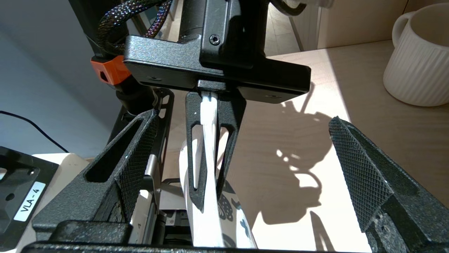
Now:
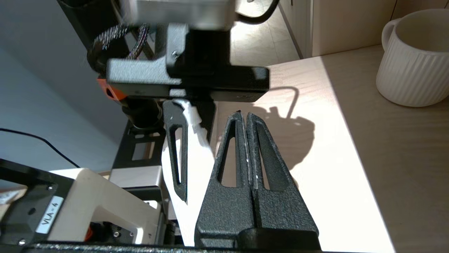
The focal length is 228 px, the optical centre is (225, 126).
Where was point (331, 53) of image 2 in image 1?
[337, 46]
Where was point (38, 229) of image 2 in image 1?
[16, 217]
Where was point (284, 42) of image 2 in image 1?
[286, 35]
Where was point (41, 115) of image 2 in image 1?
[32, 97]
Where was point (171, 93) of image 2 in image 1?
moved
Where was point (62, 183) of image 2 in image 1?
[46, 168]
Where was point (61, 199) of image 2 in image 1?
[43, 185]
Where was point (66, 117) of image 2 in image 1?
[58, 100]
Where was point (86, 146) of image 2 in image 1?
[78, 131]
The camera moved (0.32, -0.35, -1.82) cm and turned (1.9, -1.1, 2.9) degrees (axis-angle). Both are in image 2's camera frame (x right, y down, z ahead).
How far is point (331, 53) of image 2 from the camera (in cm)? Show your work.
Match in image 1: (337, 46)
Lens distortion: small
With the camera's turn undone = (337, 46) rotated by (-1.9, 1.1, -2.9) degrees = (337, 48)
Shift in x = 337 - 331 = 6 px, too small to triangulate
Depth ≈ 43.5 cm
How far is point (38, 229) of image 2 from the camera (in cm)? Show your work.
Match in image 1: (16, 217)
Lens distortion: small
With the camera's turn undone = (16, 217) rotated by (-1.9, 1.1, -2.9) degrees = (26, 235)
Shift in x = 26 - 38 = -12 px
Pixels from centre = 26 - 225 = -199 px
Depth = (focal length × move right - pixels from centre × move ahead) / shift = (228 × 0.32 - (-199) × (-1.82)) / (-12) = (72.96 - 362.18) / (-12) = -289.22 / (-12) = 24.1 cm
